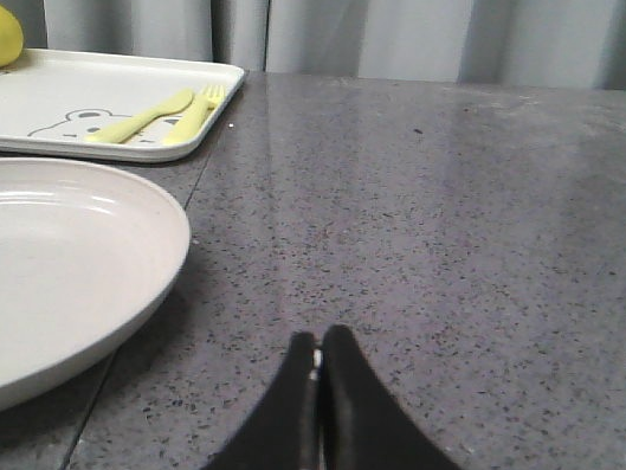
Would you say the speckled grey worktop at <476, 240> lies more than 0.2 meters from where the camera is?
Yep
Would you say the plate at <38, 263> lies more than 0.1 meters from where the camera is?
Yep
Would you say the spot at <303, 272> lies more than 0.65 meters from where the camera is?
Nope
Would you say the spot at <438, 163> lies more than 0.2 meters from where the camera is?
Yep
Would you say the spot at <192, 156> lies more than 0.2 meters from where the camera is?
Yep
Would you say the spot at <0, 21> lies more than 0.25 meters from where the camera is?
Yep
